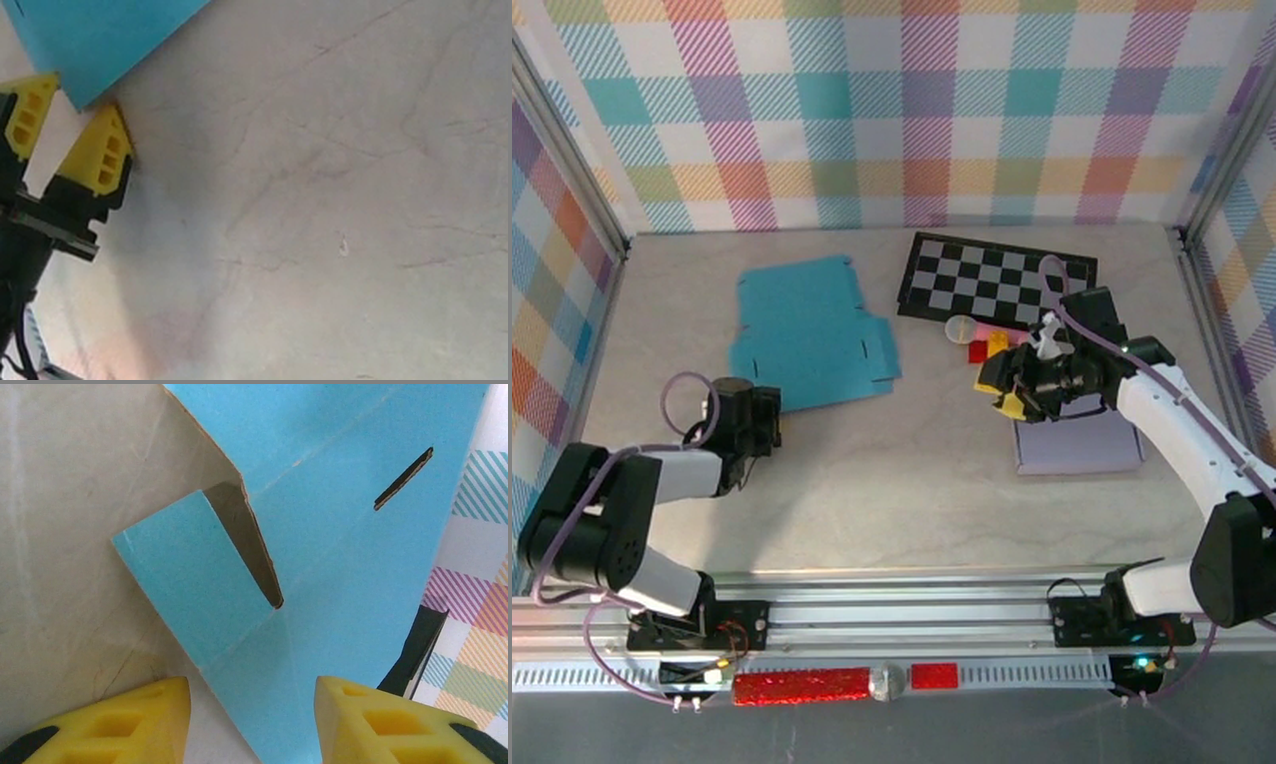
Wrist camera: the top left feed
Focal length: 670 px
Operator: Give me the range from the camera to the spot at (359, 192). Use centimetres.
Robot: Approx. 29.9 centimetres.
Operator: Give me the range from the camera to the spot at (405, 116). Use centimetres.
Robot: Approx. 26.7 centimetres.
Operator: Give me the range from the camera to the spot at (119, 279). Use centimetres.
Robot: Approx. 52.6 centimetres.
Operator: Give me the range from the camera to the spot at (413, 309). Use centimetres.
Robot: Approx. 29.4 centimetres.
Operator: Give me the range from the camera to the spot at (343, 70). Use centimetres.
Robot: Approx. 28.4 centimetres.
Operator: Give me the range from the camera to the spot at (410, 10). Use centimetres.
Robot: Approx. 25.1 centimetres.
